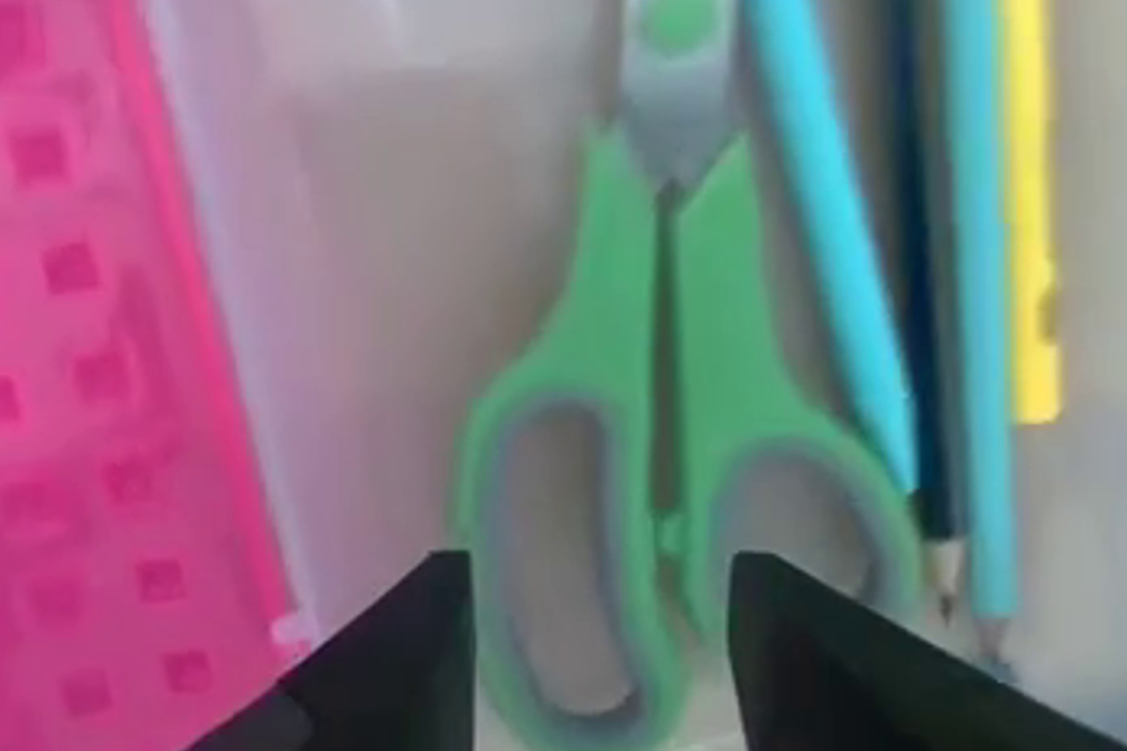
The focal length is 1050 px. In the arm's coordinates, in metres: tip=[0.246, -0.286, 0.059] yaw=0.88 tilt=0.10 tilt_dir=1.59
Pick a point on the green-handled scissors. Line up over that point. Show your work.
Green-handled scissors: pixel (727, 347)
Going straight down, the gripper lands at: (548, 432)
Offset right in the picture ≈ 0.026 m
Offset up in the picture ≈ 0.016 m
Picture right, in the arm's axes = (cos(yaw), sin(yaw)) = (cos(0.88), sin(0.88)) = (0.637, 0.771)
Picture up, in the arm's axes = (-sin(yaw), cos(yaw)) = (-0.771, 0.637)
Move = offset right × picture right + offset up × picture up = 0.026 × (0.637, 0.771) + 0.016 × (-0.771, 0.637) = (0.004, 0.030) m
Goal = tip + move = (0.246, -0.286) + (0.004, 0.030) = (0.250, -0.256) m
Distance to move = √(0.004² + 0.030²) = 0.030 m
Lined up before moving (within 0.02 m)? 0.030 ≥ 0.02, so no
